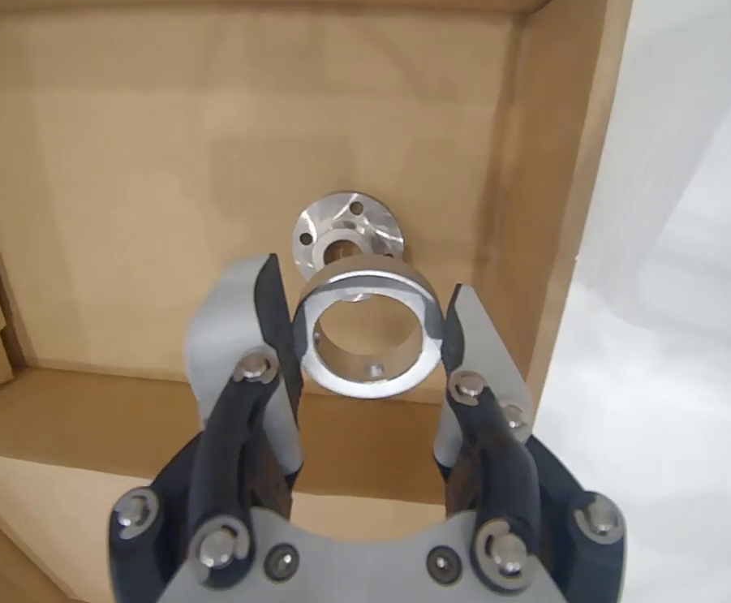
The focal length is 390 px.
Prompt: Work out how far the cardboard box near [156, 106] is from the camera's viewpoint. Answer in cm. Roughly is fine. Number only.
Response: 18

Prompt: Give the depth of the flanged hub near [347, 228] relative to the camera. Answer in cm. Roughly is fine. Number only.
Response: 19

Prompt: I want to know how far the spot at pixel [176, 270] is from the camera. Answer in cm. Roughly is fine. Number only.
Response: 21

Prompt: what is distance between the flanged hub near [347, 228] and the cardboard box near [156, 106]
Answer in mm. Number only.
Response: 111

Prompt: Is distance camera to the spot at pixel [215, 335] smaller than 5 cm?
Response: nope

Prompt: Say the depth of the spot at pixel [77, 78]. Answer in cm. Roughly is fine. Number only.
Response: 17

